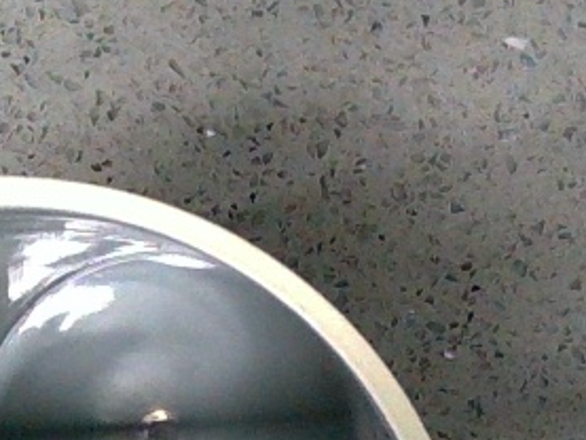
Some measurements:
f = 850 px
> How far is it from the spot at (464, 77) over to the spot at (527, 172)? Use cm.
2.3
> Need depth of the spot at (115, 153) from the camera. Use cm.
17.1
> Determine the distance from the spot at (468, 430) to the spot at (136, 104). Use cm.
9.4
